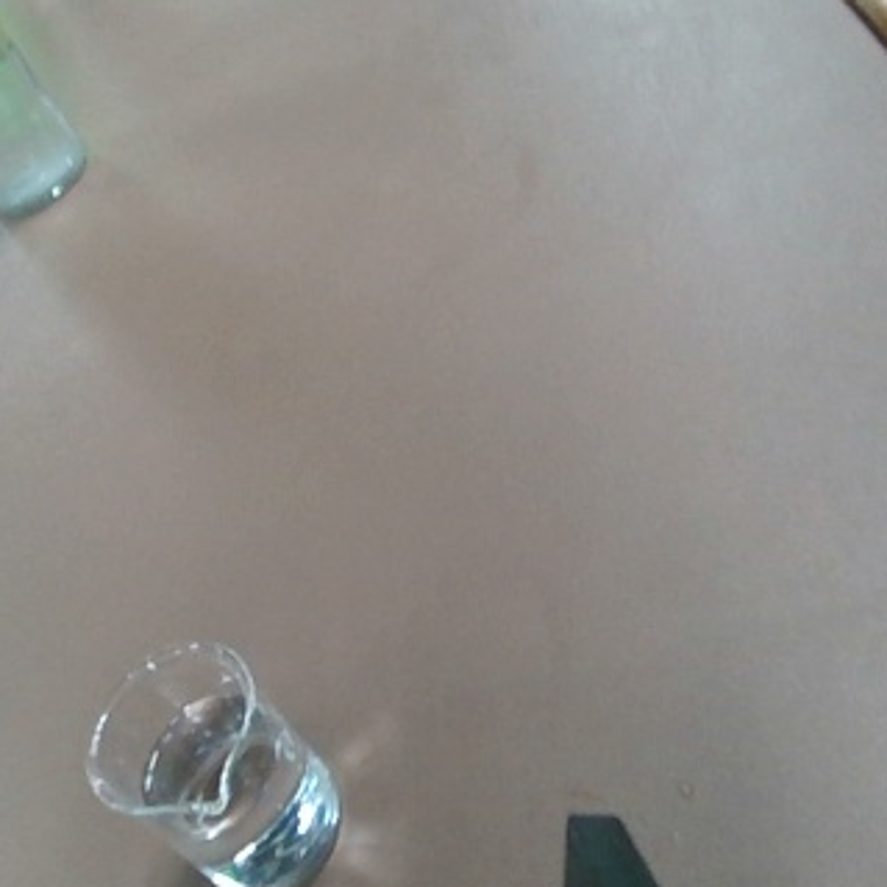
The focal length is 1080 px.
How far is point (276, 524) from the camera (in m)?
0.389
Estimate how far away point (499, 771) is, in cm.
28.9
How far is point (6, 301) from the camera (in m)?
0.597
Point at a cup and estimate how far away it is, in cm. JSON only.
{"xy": [262, 793], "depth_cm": 27.4}
